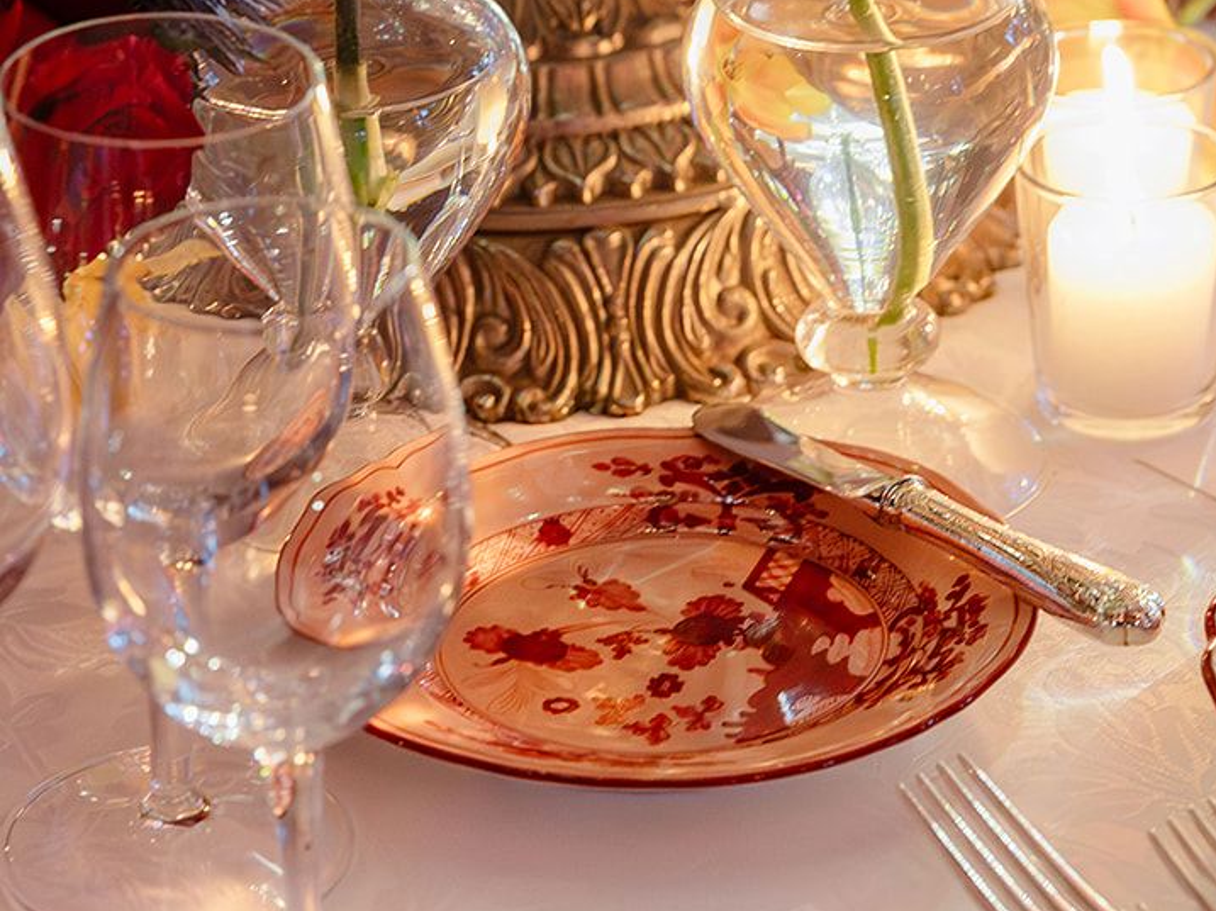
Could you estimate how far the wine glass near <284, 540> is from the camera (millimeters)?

901

